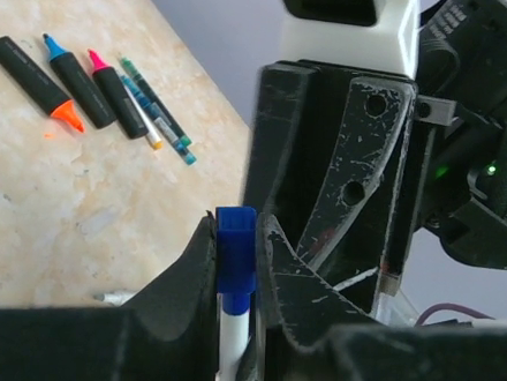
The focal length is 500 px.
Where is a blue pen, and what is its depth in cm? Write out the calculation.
Location: (145, 104)
Opposite edges: (122, 74), (194, 162)
Size in pixels = sqrt((194 - 122)**2 + (162 - 74)**2) = 114 px
True size ~ 11.8 cm
Distance from the camera = focal length * true size / size in pixels = 500 * 11.8 / 114 = 51.8 cm
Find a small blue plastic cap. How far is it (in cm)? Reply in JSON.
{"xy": [234, 218], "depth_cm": 14.4}
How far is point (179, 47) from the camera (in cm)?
65.3
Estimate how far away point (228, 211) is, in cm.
14.6
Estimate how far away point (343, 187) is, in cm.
18.3
